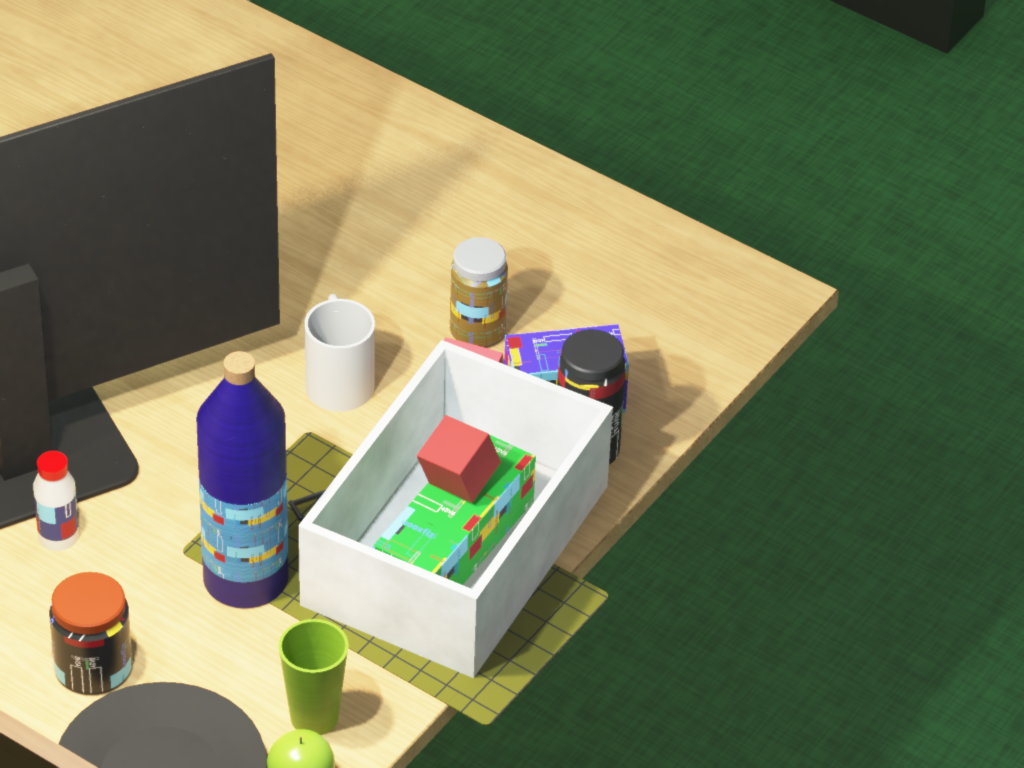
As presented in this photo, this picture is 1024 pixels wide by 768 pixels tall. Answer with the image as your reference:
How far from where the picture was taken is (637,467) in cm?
416.2

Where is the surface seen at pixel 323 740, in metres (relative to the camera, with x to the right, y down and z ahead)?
(-0.183, 0.346, 3.823)

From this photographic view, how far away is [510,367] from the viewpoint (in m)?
4.089

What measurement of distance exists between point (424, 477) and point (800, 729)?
93.6 centimetres

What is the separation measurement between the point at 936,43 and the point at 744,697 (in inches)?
50.79

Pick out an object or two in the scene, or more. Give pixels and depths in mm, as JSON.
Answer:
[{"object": "cube", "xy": [458, 458], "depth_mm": 3976}, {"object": "cup", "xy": [313, 673], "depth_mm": 3810}]

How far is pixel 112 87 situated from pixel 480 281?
0.603 m

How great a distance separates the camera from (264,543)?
394.5 centimetres

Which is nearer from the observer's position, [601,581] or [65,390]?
[65,390]

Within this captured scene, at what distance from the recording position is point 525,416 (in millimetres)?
4115

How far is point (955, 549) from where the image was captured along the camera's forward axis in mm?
5107

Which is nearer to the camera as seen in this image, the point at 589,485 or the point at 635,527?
the point at 589,485

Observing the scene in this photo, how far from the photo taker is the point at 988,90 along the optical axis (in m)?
5.742

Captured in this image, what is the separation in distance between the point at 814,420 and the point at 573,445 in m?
1.204

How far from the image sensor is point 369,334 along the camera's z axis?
415.4 centimetres

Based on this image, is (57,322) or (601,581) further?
(601,581)

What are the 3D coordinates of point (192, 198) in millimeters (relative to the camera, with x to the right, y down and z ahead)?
(-325, -188, 4002)

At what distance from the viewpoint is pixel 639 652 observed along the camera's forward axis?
4.969 metres
